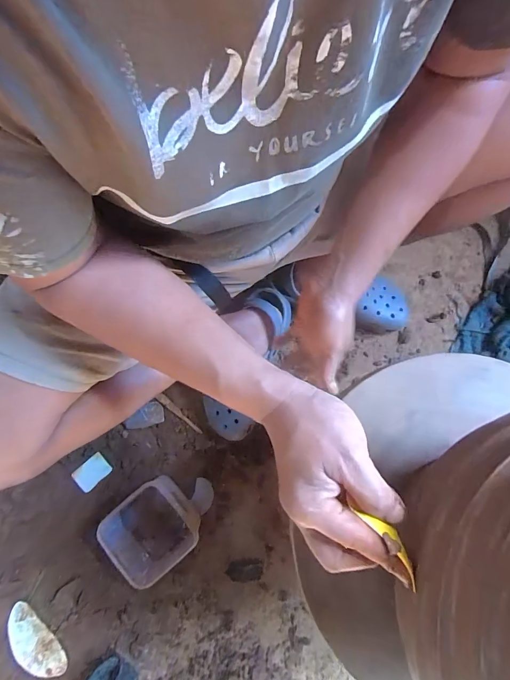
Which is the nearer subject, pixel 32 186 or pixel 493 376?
pixel 32 186

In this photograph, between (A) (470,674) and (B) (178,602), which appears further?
(B) (178,602)

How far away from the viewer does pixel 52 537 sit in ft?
2.137

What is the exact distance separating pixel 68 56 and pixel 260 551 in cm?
71.9

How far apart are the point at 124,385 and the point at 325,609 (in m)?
0.347

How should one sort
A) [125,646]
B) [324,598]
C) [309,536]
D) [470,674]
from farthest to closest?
[125,646]
[324,598]
[309,536]
[470,674]

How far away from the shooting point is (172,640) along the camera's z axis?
0.621 meters

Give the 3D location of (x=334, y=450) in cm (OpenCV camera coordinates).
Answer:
(5.5, 7.6, 24.3)

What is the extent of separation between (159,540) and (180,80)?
2.395 ft

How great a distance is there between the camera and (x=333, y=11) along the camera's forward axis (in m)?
0.178

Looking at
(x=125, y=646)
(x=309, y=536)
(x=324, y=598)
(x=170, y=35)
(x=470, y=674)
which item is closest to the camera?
(x=170, y=35)

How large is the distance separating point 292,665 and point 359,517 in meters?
0.573

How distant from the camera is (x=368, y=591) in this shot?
0.389m

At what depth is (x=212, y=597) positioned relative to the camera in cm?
63.2

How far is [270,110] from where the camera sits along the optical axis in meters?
0.226

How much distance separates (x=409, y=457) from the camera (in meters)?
0.412

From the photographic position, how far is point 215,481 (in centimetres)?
67.6

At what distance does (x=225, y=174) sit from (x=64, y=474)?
0.642 meters

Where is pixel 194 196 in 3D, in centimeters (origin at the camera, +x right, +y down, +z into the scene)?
(-4.4, -10.4, 25.7)

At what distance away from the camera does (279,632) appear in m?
0.625

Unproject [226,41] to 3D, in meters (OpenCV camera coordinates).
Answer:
(-0.014, -0.146, 0.173)

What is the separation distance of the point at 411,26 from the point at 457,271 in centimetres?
64.0

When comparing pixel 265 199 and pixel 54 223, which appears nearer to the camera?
pixel 54 223
